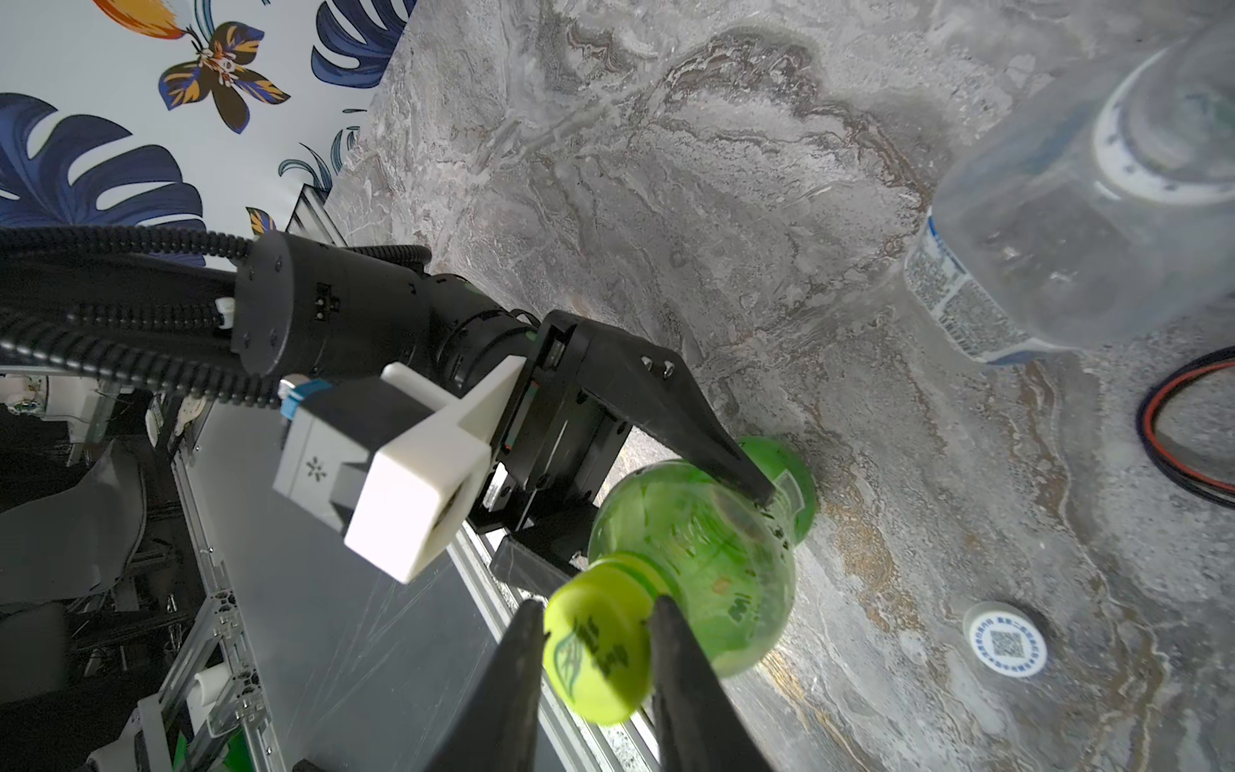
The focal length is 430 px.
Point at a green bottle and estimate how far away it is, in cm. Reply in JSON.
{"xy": [684, 540], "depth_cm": 13.0}
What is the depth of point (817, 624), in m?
0.269
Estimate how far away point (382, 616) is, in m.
0.469
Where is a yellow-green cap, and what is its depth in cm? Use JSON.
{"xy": [598, 647], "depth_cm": 9.5}
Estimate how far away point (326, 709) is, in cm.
51.0
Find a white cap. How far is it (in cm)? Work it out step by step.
Position in the image: (1005, 639)
Edges: (981, 660), (1029, 619)
Span in pixels = √((1029 − 981)² + (660 − 619)²) = 63 px
Real span ≈ 3.0 cm
Distance from the camera = focal length × real span / span in pixels = 430 × 3.0 / 63 = 20.5 cm
